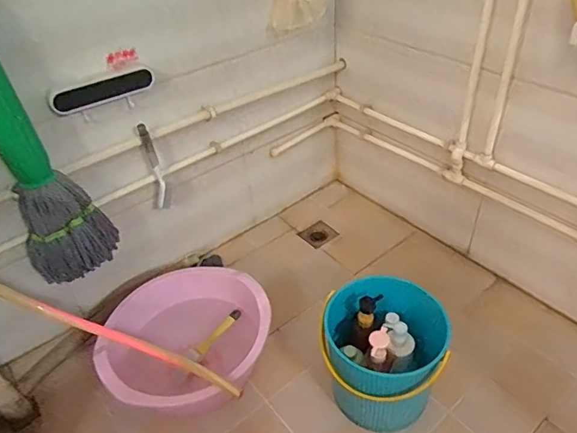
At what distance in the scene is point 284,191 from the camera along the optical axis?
63.67 inches

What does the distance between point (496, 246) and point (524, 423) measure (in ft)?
1.59

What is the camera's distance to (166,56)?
1111mm

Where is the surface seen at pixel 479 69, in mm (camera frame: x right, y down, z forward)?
(452, -349, 1054)

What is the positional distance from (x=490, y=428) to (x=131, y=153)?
3.525 feet

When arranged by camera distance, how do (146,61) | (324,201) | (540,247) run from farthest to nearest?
(324,201) → (540,247) → (146,61)

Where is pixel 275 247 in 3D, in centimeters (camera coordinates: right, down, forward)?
(-4.3, 10.5, 152.5)

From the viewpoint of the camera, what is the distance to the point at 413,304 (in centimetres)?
98.3

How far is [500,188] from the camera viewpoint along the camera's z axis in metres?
1.21

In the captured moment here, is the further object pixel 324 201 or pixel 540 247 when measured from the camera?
pixel 324 201

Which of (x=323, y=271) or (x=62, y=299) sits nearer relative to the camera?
(x=62, y=299)

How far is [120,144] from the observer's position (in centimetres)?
109.3

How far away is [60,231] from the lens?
0.97 meters

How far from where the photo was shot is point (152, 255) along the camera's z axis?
1.36 metres

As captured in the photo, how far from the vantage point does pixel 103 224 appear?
1.06 m

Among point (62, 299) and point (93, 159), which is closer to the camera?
point (93, 159)

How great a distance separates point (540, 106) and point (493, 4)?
10.13 inches

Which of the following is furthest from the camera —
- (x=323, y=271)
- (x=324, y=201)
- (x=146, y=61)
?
(x=324, y=201)

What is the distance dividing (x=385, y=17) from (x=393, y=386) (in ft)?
3.35

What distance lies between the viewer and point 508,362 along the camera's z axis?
114.6 cm

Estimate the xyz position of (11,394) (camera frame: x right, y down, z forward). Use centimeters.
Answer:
(-61.3, 39.3, 102.3)

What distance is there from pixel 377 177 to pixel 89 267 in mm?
1005

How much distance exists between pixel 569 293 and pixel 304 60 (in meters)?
1.00
